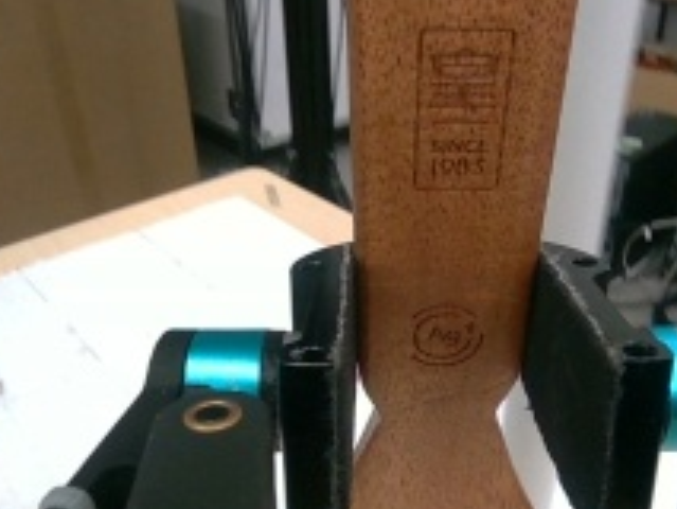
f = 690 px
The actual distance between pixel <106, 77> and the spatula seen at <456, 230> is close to 2.12 metres.
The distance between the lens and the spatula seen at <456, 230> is 0.09 metres.
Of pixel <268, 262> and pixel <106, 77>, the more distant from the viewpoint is pixel <106, 77>.
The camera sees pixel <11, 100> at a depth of 1.92 metres.
